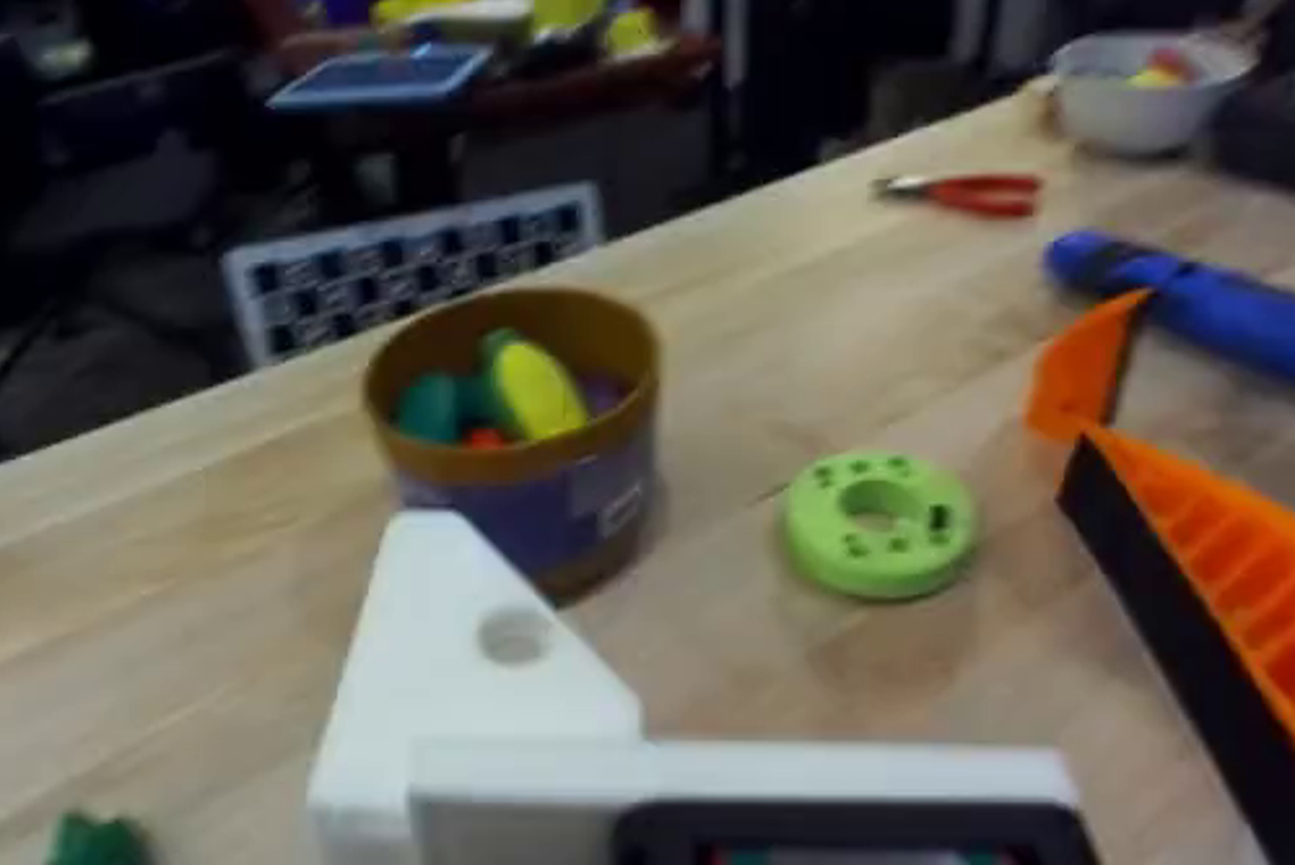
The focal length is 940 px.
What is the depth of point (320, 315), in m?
1.650
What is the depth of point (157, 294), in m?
2.815
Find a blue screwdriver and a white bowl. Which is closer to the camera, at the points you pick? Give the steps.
Blue screwdriver: at (1223, 318), depth ≈ 54.7 cm
White bowl: at (1132, 87), depth ≈ 76.7 cm
Compare the depths: 54.7 < 76.7
Answer: blue screwdriver
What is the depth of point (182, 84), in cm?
299.2
